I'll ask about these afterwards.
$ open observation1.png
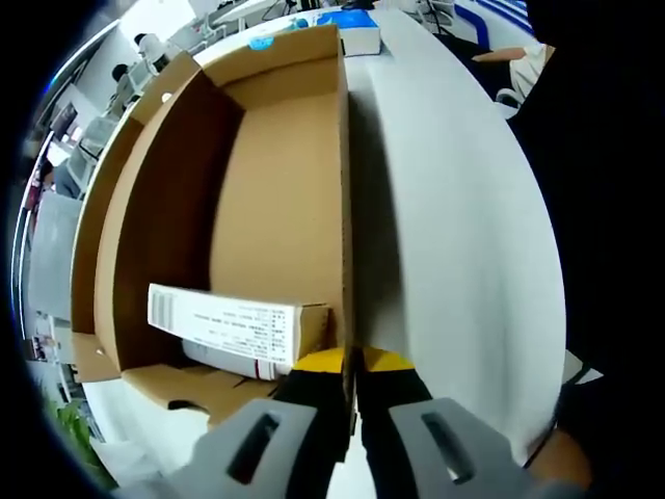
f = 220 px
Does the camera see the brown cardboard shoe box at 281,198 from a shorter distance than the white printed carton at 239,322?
no
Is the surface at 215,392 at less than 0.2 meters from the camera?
yes
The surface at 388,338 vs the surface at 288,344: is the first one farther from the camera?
yes
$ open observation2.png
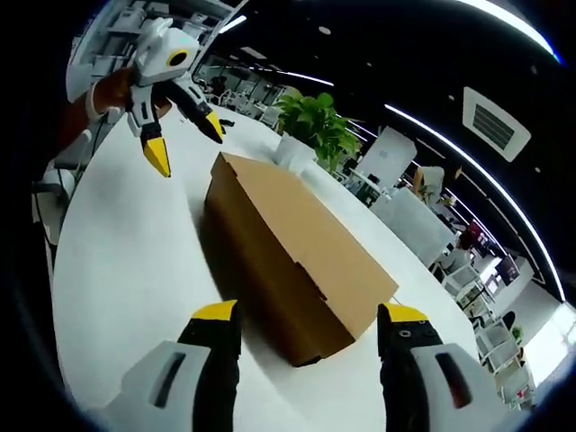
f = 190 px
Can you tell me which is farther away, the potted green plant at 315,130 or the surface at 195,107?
the potted green plant at 315,130
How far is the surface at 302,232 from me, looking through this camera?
~0.210 meters
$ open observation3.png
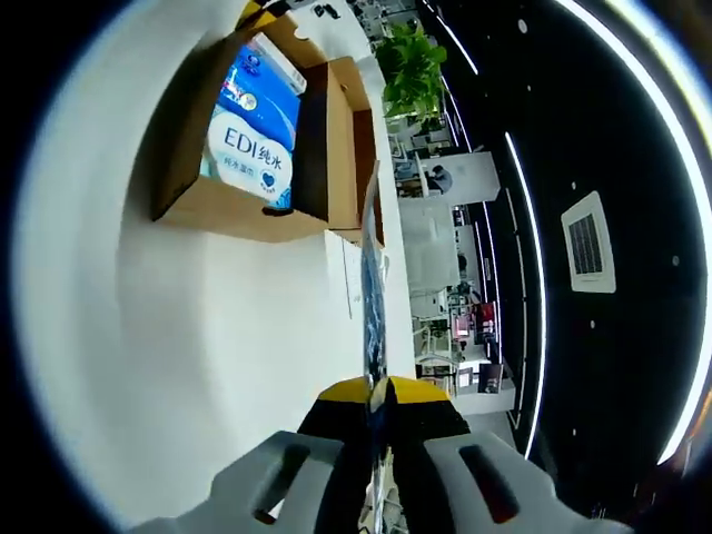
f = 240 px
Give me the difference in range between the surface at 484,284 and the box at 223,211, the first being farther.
~4.886 meters
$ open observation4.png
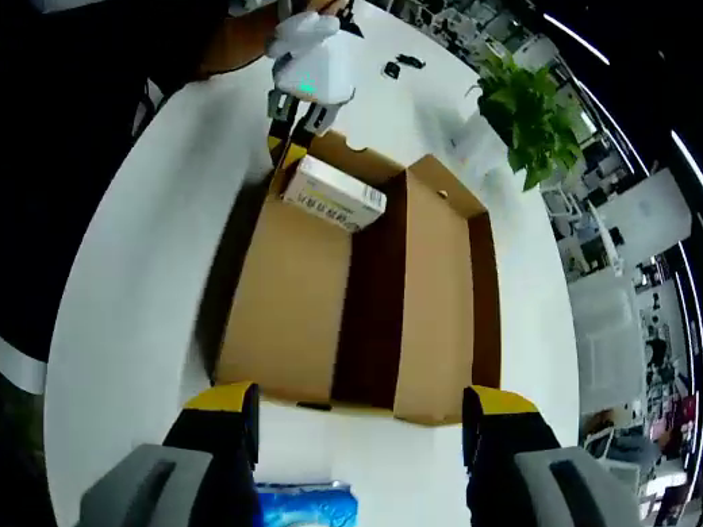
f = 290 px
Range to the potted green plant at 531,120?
~0.472 meters
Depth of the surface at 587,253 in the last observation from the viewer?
~2.833 meters
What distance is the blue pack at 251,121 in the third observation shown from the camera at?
~0.169 meters
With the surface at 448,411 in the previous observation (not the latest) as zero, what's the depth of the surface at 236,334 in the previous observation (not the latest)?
~0.133 meters
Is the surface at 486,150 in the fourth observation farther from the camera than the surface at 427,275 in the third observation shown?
no
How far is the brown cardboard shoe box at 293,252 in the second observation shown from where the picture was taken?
~0.170 meters
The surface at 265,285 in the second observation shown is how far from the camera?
~0.182 meters
